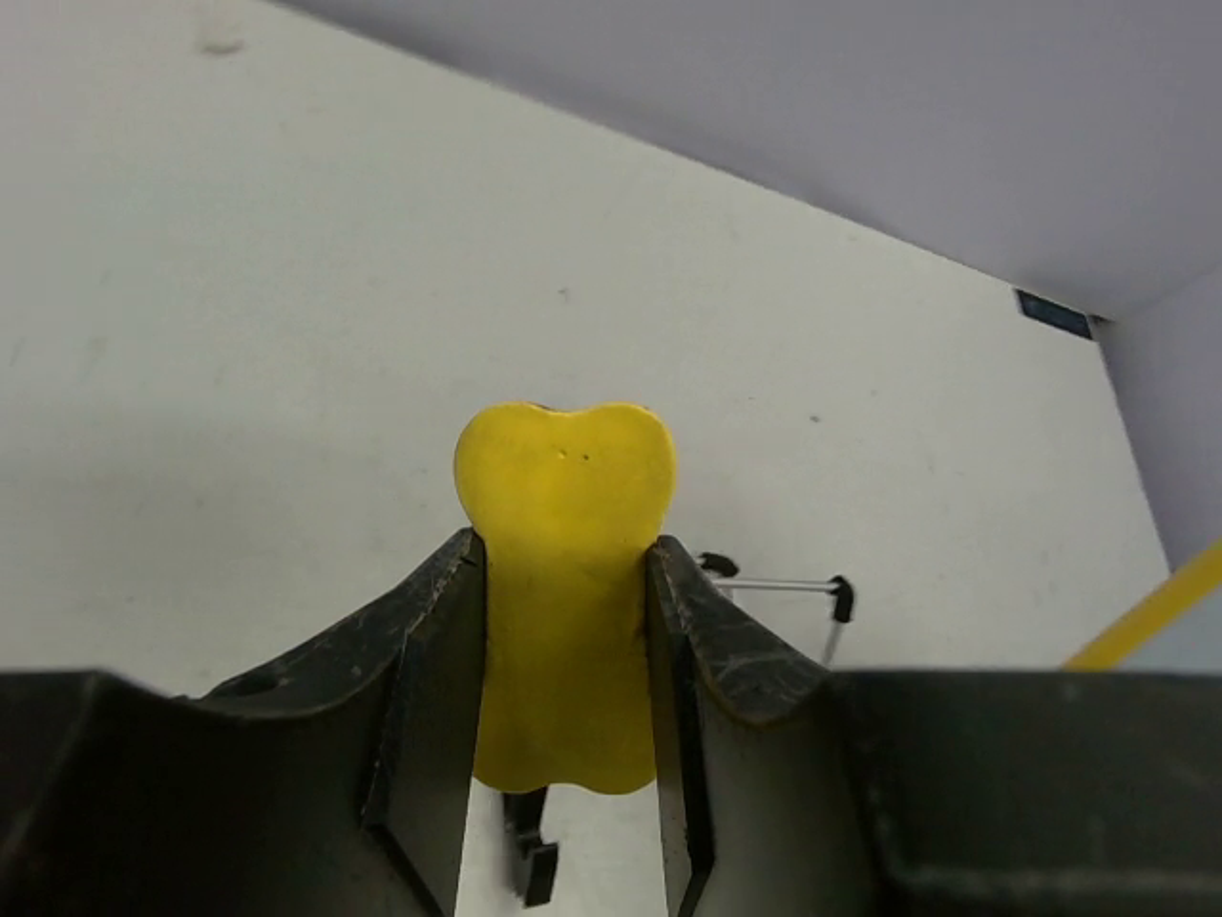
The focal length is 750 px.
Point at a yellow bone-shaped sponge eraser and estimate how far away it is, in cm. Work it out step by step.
Pixel: (566, 491)
Edges: (565, 413), (565, 782)
Apparent size = 782 − 413 = 369 px
Physical size ≈ 6.8 cm
Distance from the camera = focal length × physical size ÷ apparent size = 750 × 6.8 ÷ 369 = 13.8 cm
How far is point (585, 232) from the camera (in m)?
0.535
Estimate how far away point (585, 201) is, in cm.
54.6
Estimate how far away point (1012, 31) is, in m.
0.512
